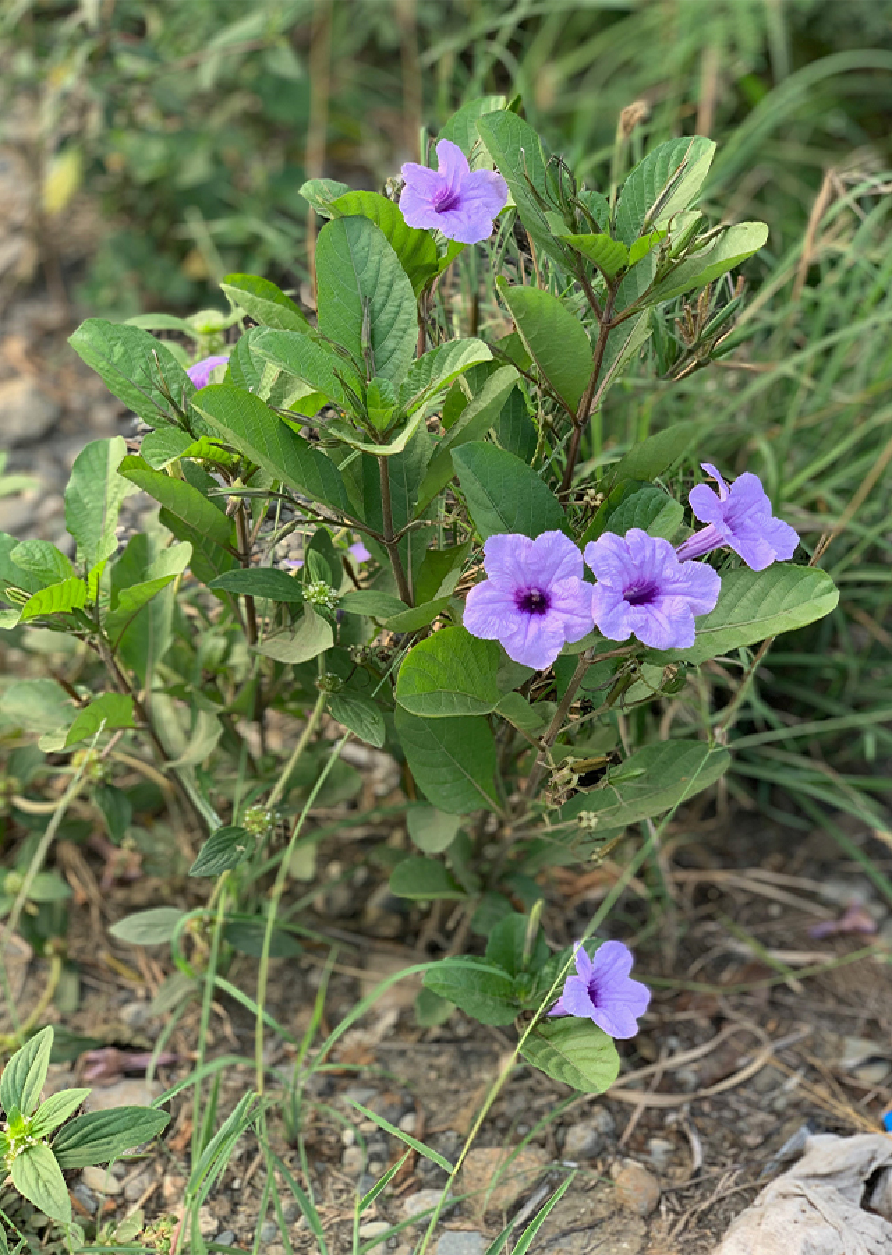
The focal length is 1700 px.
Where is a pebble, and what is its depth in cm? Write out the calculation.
Location: (505, 1181)
Endpoints: (463, 1191), (547, 1158)
Span in pixels = √((547 - 463)² + (1191 - 1158)²) = 90 px
Actual span ≈ 3.9 cm
Distance from the camera = focal length × actual span / span in pixels = 1700 × 3.9 / 90 = 73.7 cm
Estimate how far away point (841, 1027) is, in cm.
84.3
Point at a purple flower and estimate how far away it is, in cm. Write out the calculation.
Location: (530, 597)
Endpoints: (524, 665), (537, 537)
Span in pixels = √((537 - 524)² + (665 - 537)²) = 129 px
Actual span ≈ 4.6 cm
Distance from the camera = focal length × actual span / span in pixels = 1700 × 4.6 / 129 = 60.6 cm
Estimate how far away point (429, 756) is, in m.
0.699
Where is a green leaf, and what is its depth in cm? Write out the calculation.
Location: (758, 610)
Endpoints: (648, 660), (829, 577)
Span in pixels = √((829 - 648)² + (660 - 577)²) = 199 px
Actual span ≈ 7.4 cm
Distance from the camera = focal length × actual span / span in pixels = 1700 × 7.4 / 199 = 63.2 cm
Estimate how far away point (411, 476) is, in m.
0.666
